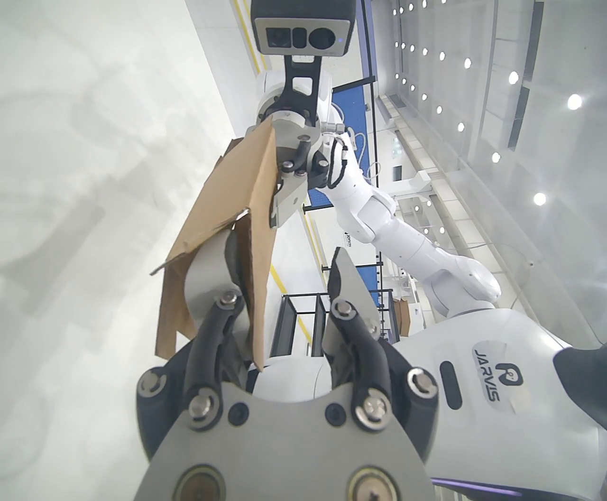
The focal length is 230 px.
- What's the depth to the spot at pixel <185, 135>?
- Close to 16 inches.
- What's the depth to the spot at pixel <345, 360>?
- Close to 3 inches.
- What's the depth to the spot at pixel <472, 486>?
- Close to 10 inches.
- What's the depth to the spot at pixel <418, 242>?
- Close to 20 inches.
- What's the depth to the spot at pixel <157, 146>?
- Close to 13 inches.
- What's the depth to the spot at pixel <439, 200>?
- Close to 202 inches.
